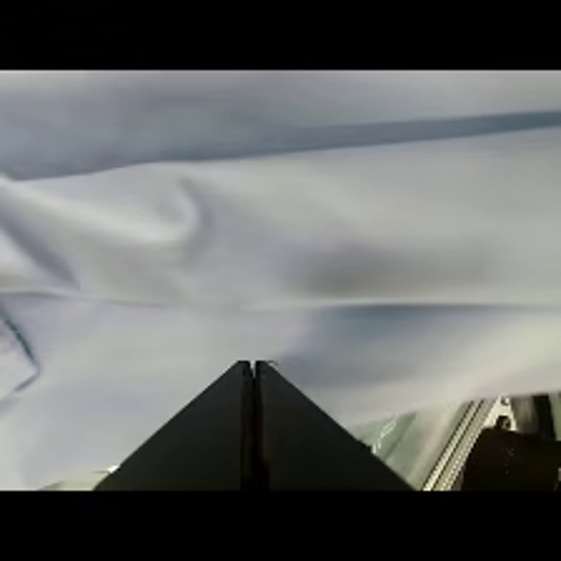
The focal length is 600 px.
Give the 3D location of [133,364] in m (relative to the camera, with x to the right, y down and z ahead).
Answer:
(-0.061, 0.035, 0.287)

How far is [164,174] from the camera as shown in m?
0.301

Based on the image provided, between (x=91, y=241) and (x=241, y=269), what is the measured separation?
0.302 ft

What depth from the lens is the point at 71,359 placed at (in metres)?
0.264

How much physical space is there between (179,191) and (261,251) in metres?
0.064

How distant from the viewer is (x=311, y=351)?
376 millimetres

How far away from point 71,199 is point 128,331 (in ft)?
0.218

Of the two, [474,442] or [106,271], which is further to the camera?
[474,442]

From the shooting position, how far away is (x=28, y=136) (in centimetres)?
25.4

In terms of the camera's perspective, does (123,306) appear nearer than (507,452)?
Yes

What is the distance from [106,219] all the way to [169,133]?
6.0 cm

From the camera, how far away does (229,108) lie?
333mm

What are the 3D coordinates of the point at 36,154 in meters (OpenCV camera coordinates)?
(-0.096, -0.058, 0.256)

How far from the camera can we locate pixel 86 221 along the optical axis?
0.271 meters

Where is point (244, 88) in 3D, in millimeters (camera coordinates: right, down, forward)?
(-10, -114, 341)

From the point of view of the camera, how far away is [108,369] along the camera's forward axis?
10.90 inches

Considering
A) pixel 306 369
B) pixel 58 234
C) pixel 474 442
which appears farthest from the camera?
pixel 474 442

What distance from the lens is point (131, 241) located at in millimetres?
287

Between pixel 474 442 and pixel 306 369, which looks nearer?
pixel 306 369

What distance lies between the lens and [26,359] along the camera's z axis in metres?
0.251

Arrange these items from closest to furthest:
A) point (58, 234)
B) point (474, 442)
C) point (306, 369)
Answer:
point (58, 234) < point (306, 369) < point (474, 442)

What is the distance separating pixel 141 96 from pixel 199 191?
54mm

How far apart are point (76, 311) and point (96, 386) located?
0.035 m
